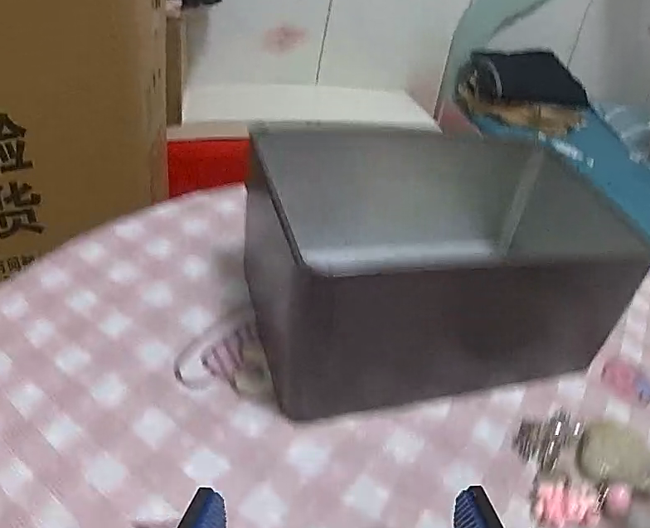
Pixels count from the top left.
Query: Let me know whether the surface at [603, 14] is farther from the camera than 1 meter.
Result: Yes
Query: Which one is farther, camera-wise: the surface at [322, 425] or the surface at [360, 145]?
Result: The surface at [360, 145]
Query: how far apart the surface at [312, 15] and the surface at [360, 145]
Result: Around 1.326 meters
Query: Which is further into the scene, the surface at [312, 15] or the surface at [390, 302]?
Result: The surface at [312, 15]
